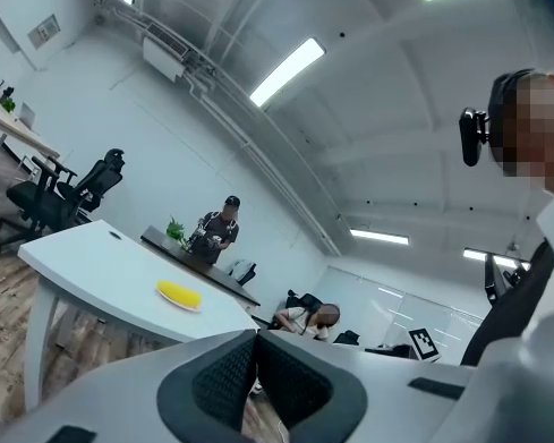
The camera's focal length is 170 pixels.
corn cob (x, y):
(178, 291)
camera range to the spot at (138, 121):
226 centimeters
